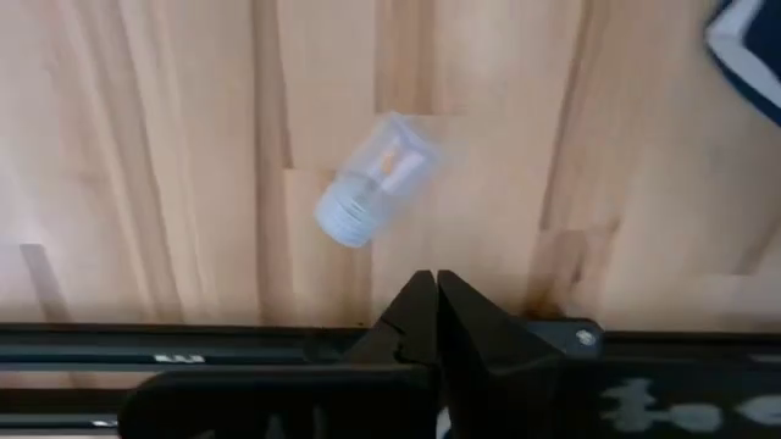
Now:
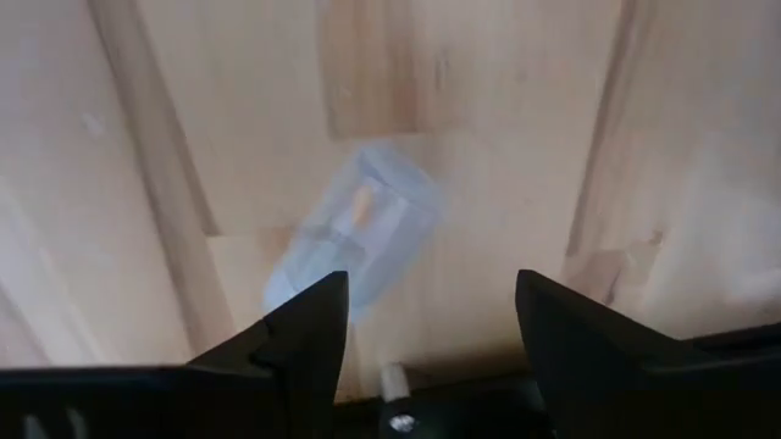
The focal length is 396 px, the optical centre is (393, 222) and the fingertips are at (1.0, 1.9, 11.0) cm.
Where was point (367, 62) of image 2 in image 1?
[404, 64]
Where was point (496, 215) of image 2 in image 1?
[483, 185]
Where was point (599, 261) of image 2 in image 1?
[566, 239]
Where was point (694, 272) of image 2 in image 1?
[647, 264]
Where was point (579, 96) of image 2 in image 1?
[546, 103]
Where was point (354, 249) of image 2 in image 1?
[378, 189]
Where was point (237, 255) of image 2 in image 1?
[300, 184]
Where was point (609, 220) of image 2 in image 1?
[573, 204]
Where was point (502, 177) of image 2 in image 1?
[489, 156]
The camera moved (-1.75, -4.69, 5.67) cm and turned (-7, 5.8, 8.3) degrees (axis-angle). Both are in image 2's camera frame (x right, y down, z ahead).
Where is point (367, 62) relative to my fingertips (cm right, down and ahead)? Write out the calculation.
Same point in image 1: (404, 64)
Lens distortion: small
Corrected for the turn = (404, 64) rotated by (7, -5.8, -8.3) degrees = (335, 7)
Shift in y = 7 - 62 = -55 px
Pixels from centre = 7 - 222 = -215 px
Depth = (focal length × move down - pixels from centre × move ahead) / shift = (396 × (-4.69) - (-215) × 5.67) / (-55) = (-1857.24 - (-1219.05)) / (-55) = -638.19 / (-55) = 11.6 cm
Right of the camera = (x - centre x) × depth / focal length = (367 - 393) × 11.6 / 396 = -0.8 cm
Down from the camera = (y - centre y) × depth / focal length = (62 - 222) × 11.6 / 396 = -4.7 cm
Offset = (right, down, depth) - fingertips = (-0.8, -4.7, 11.6) - (1.0, 1.9, 11.0) = (-1.8, -6.6, 0.6) cm
Between the fingers? no
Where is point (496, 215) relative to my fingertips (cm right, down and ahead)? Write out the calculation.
Same point in image 1: (483, 185)
Lens distortion: small
Corrected for the turn = (483, 185) rotated by (7, -5.8, -8.3) degrees = (433, 127)
Shift in y = 127 - 215 = -88 px
Pixels from centre = 127 - 222 = -95 px
Depth = (focal length × move down - pixels from centre × move ahead) / shift = (396 × (-4.69) - (-95) × 5.67) / (-88) = (-1857.24 - (-538.65)) / (-88) = -1318.59 / (-88) = 15.0 cm
Right of the camera = (x - centre x) × depth / focal length = (496 - 393) × 15.0 / 396 = 3.9 cm
Down from the camera = (y - centre y) × depth / focal length = (215 - 222) × 15.0 / 396 = -0.3 cm
Offset = (right, down, depth) - fingertips = (3.9, -0.3, 15.0) - (1.0, 1.9, 11.0) = (2.9, -2.2, 4.0) cm
Between the fingers? no
